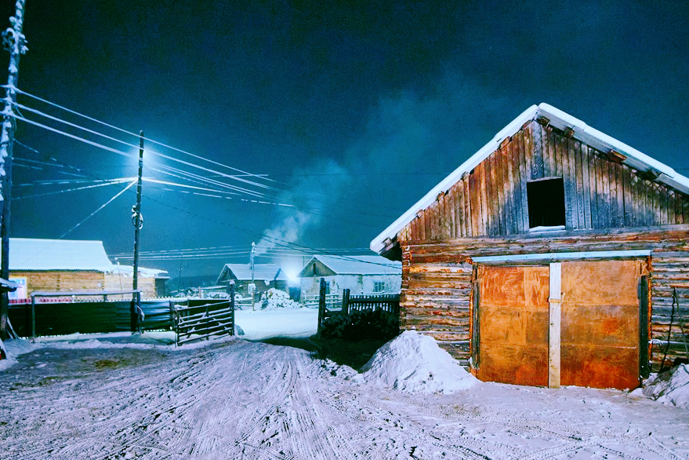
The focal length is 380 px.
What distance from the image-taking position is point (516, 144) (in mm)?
9789

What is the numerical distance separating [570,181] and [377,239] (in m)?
4.73

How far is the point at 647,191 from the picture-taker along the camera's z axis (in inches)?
344

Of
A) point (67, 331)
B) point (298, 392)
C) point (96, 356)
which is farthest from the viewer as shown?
point (67, 331)

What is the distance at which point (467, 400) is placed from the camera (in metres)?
8.06

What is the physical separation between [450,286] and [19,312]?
55.5 feet

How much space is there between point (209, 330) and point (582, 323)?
14341mm

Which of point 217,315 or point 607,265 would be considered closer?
point 607,265

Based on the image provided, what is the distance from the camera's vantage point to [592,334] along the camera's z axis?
9.06 m

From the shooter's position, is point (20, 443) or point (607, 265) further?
point (607, 265)

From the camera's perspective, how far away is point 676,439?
6.07m

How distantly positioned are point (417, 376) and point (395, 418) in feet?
7.21

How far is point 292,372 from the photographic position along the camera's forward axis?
10.4 metres

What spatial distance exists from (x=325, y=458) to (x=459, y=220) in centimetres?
674

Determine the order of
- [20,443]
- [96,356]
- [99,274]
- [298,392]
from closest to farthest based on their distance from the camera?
[20,443], [298,392], [96,356], [99,274]

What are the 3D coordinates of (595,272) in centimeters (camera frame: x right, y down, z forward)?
(564, 97, 907)

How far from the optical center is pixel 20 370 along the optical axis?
9.86 m

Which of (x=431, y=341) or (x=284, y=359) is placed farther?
(x=284, y=359)

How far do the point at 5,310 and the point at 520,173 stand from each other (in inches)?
679

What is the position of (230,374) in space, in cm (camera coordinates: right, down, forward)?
(-314, 395, 1012)

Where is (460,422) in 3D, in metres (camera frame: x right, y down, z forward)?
(1.96, 3.31, 6.70)

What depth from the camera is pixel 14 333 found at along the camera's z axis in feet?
42.8

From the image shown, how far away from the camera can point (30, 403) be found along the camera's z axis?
23.7ft
